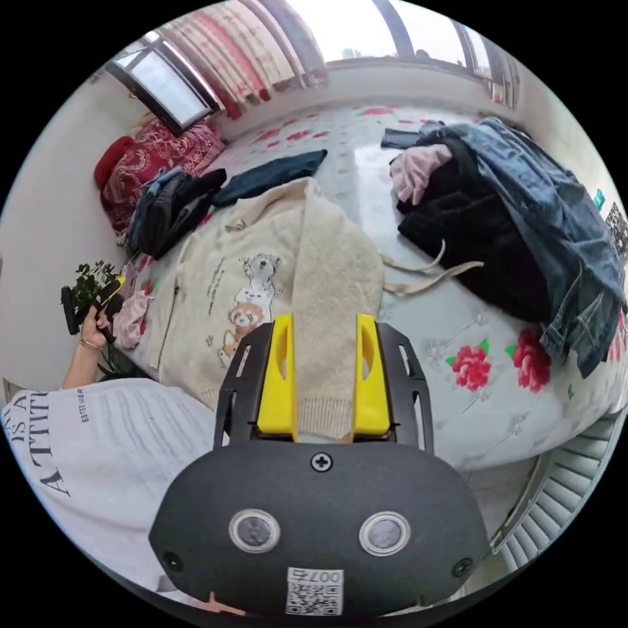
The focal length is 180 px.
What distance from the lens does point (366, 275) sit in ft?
0.949

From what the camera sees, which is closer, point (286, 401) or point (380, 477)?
point (380, 477)

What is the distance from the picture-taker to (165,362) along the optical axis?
0.396 metres

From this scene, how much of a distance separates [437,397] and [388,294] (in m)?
0.186

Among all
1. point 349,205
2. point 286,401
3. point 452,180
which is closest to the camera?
point 286,401

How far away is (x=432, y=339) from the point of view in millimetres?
255

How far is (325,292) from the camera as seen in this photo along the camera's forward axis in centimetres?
29.1

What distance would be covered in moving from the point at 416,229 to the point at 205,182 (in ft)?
2.595

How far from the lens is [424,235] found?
0.275 metres

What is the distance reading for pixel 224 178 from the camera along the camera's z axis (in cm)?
62.3

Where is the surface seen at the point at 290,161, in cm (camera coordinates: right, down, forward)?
(-8.4, -54.9, 49.7)

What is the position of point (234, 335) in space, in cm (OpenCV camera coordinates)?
(-16.1, 3.0, 35.2)

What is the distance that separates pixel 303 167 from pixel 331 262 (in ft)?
1.308

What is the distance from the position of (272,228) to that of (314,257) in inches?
7.42

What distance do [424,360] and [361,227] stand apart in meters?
0.283

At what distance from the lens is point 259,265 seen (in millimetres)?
381

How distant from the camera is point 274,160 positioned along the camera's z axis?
53.8 centimetres

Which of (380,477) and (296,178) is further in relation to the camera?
(296,178)

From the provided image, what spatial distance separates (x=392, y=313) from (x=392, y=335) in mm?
211

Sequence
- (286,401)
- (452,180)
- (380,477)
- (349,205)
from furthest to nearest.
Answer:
1. (349,205)
2. (452,180)
3. (286,401)
4. (380,477)

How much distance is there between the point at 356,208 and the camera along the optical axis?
37.3 centimetres

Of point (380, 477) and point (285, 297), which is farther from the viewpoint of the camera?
point (285, 297)

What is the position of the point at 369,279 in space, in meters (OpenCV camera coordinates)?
(0.090, -0.066, 0.288)
